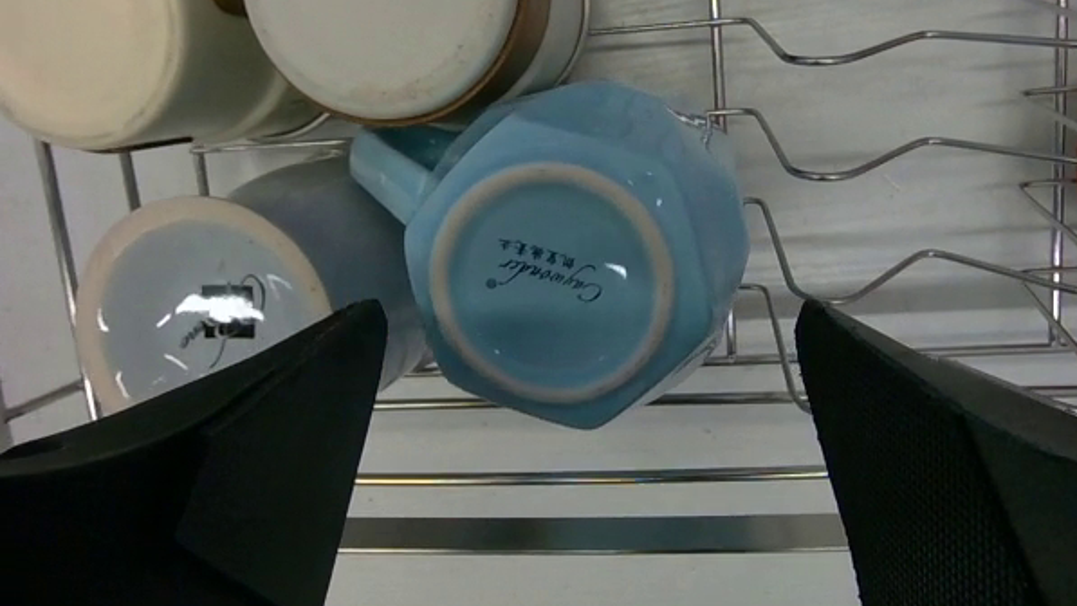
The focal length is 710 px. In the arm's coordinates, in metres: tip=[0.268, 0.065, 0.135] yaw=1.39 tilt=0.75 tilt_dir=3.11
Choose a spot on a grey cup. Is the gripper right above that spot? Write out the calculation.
Grey cup: pixel (219, 302)
Where the gripper would land: (585, 296)
Error right in the picture ≈ -0.087 m
Error up in the picture ≈ -0.006 m
Picture right, in the arm's axes = (cos(yaw), sin(yaw)) = (cos(1.39), sin(1.39)) = (0.180, 0.984)
Picture up, in the arm's axes = (-sin(yaw), cos(yaw)) = (-0.984, 0.180)
Move = error right * picture right + error up * picture up = -0.087 * (0.180, 0.984) + (-0.006) * (-0.984, 0.180) = (-0.010, -0.087) m
New position = tip + move = (0.268, 0.065) + (-0.010, -0.087) = (0.258, -0.022) m
Distance to move = sqrt((-0.010)^2 + (-0.087)^2) = 0.088 m
Lined up (within 0.02 m)? 0.088 >= 0.02, so no
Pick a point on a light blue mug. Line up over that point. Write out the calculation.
Light blue mug: pixel (569, 244)
Where the gripper would land: (585, 296)
Error right in the picture ≈ 0.000 m
Error up in the picture ≈ 0.014 m
Picture right, in the arm's axes = (cos(yaw), sin(yaw)) = (cos(1.39), sin(1.39)) = (0.180, 0.984)
Picture up, in the arm's axes = (-sin(yaw), cos(yaw)) = (-0.984, 0.180)
Move = error right * picture right + error up * picture up = 0.000 * (0.180, 0.984) + 0.014 * (-0.984, 0.180) = (-0.014, 0.003) m
New position = tip + move = (0.268, 0.065) + (-0.014, 0.003) = (0.254, 0.068) m
Distance to move = sqrt((-0.014)^2 + 0.003^2) = 0.014 m
Lined up before the move (within 0.02 m)? 0.014 < 0.02, so yes
